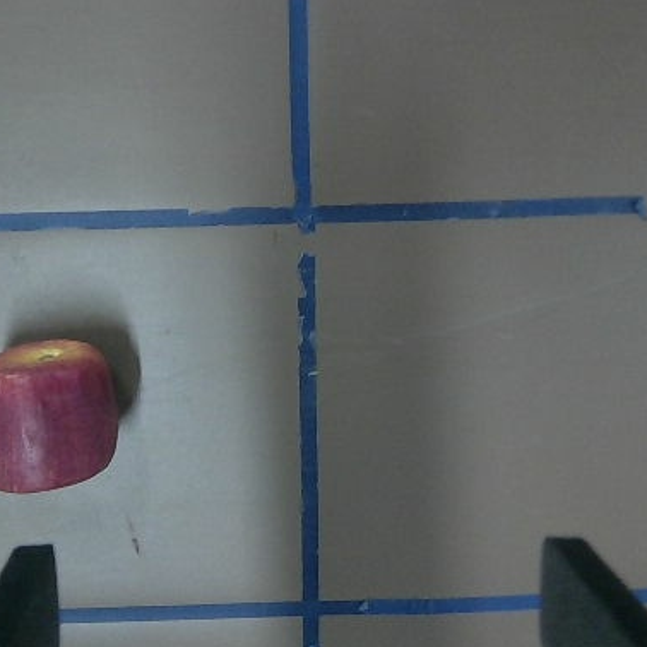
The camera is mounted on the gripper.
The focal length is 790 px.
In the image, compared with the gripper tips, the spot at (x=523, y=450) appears higher.
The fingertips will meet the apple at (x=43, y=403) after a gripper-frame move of 105 millimeters left, 30 millimeters down and 220 millimeters forward.
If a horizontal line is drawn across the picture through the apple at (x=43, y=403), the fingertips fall below it.
